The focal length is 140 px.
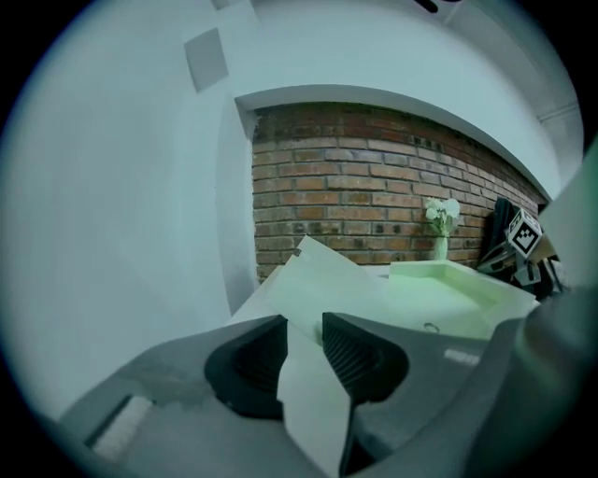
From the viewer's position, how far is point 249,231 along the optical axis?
0.551 meters

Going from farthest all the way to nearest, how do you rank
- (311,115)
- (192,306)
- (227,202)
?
(311,115)
(227,202)
(192,306)

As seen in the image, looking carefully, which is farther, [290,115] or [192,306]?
[290,115]

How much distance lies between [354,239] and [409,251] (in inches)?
10.15

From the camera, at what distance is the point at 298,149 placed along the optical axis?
50.5cm

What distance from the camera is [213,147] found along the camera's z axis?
1.101 ft

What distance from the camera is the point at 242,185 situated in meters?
0.491

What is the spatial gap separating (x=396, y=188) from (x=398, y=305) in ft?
1.509

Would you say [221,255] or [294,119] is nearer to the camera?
[221,255]

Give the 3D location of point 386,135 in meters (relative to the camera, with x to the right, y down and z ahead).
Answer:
(0.356, -0.457, 0.460)

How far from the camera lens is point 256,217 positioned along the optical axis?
55.7 cm

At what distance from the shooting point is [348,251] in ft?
1.784

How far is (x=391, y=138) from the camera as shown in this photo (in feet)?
1.507

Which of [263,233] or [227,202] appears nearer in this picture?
[227,202]

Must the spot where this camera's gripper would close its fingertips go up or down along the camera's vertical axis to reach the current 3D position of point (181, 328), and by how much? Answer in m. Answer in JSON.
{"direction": "down", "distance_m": 0.179}

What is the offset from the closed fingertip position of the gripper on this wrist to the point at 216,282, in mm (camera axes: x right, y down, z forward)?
(-273, 67, 281)

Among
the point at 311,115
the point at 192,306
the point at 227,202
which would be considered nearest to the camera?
the point at 192,306

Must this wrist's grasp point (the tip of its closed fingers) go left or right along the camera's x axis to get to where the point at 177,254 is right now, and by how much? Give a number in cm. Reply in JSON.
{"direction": "left", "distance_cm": 34.3}

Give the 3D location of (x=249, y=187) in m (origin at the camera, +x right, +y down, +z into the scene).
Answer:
(-0.214, -0.228, 0.529)

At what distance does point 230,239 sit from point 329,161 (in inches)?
18.33

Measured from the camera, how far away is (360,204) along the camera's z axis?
515mm

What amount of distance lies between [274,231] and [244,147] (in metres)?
0.364

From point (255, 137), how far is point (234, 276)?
0.576 m

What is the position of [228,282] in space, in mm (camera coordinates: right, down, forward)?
(-241, 128, 425)

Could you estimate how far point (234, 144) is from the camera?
421mm

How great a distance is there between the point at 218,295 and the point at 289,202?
0.416 metres

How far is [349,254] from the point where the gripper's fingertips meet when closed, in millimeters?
471
